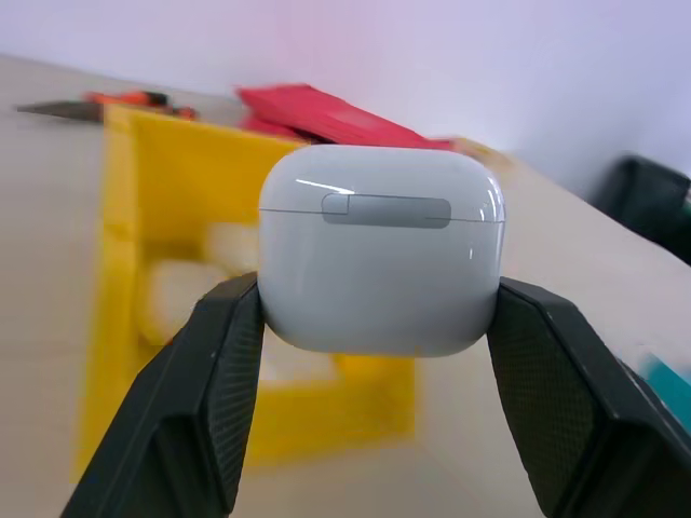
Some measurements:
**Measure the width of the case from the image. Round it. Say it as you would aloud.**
Two inches.

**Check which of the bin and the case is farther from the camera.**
The bin.

